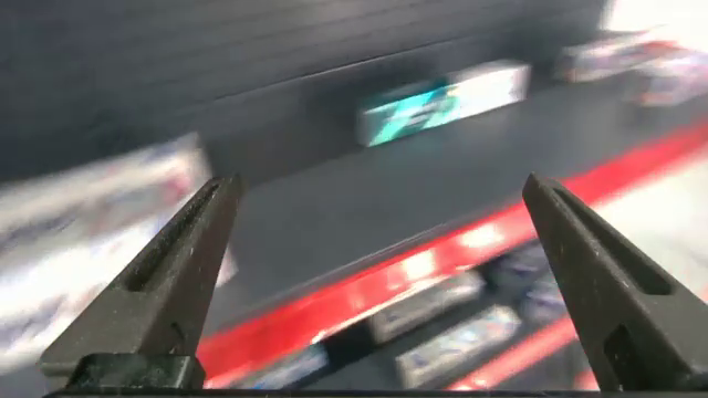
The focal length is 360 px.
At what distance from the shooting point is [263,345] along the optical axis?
11.07 inches

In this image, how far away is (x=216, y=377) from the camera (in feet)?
0.888

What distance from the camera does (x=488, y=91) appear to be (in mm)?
468

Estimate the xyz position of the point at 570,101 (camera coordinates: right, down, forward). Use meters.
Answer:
(0.300, -0.143, 0.496)

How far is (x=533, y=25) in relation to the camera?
58.4cm

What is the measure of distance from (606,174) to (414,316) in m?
0.412

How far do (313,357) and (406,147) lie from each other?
0.405 metres

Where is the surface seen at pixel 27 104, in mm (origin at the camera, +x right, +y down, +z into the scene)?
(-357, -110, 392)

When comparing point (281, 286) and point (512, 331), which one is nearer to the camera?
point (281, 286)

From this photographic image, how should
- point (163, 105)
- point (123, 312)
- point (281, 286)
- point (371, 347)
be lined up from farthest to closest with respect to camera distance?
point (371, 347)
point (163, 105)
point (281, 286)
point (123, 312)

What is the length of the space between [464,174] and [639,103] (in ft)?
0.998

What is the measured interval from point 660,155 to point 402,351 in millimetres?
487

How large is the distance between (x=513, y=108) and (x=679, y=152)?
196 mm

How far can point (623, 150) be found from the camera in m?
0.408

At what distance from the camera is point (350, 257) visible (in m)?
0.309

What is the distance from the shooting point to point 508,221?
348 millimetres

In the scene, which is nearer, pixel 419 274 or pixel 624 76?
pixel 419 274

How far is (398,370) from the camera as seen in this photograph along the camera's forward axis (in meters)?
0.628

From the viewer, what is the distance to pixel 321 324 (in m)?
0.297

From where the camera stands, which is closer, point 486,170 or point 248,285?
point 248,285

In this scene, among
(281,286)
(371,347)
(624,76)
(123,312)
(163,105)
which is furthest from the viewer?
(371,347)

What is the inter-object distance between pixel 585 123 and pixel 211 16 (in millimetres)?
471

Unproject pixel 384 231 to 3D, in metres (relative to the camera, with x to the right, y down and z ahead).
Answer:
(0.028, 0.025, 0.330)
